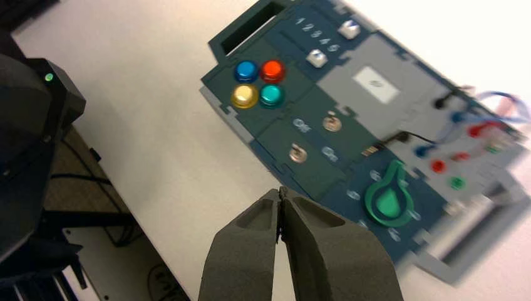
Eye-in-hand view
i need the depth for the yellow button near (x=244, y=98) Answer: Roughly 32 cm.
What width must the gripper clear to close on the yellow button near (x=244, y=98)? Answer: Roughly 3 cm.
